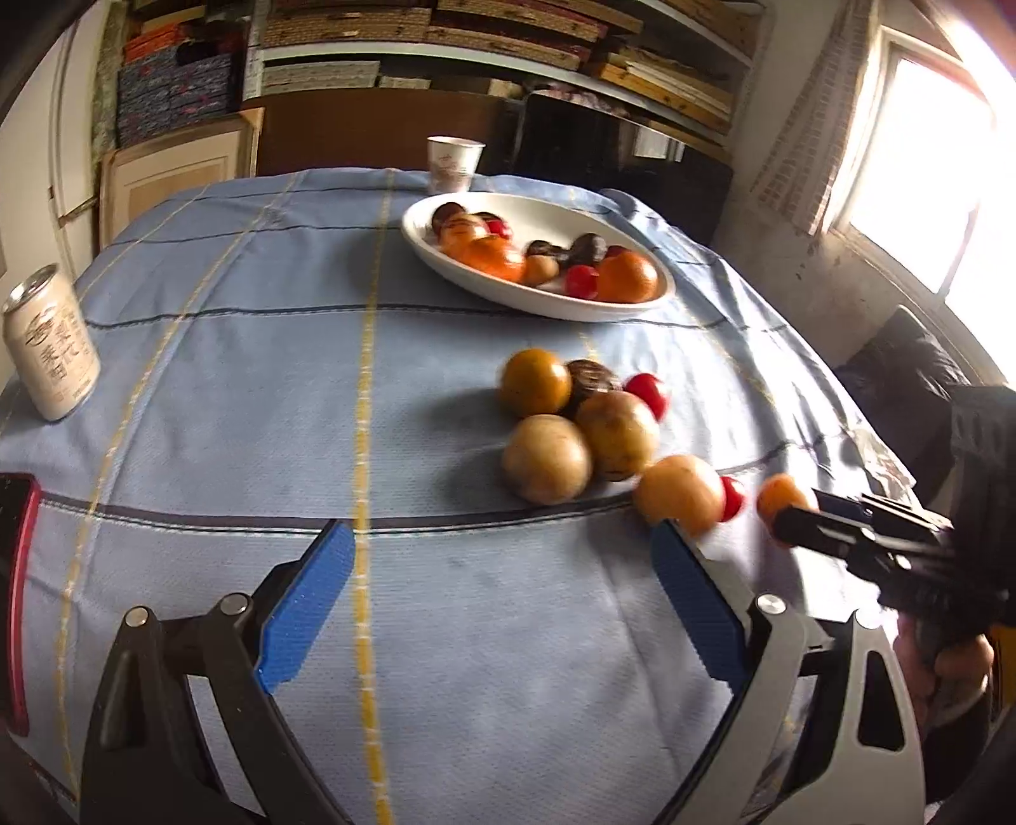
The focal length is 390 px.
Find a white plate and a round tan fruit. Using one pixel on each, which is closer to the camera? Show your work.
White plate: at (534, 219), depth ≈ 42.0 cm
Round tan fruit: at (545, 459), depth ≈ 16.8 cm
Compare the depths: 16.8 < 42.0
Closer to the camera: round tan fruit
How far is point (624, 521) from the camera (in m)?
0.183
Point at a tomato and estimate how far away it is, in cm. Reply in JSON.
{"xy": [643, 385], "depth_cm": 22.3}
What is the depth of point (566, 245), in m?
0.409
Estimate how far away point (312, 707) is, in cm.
9.7
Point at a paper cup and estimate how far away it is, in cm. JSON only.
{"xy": [453, 158], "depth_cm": 42.7}
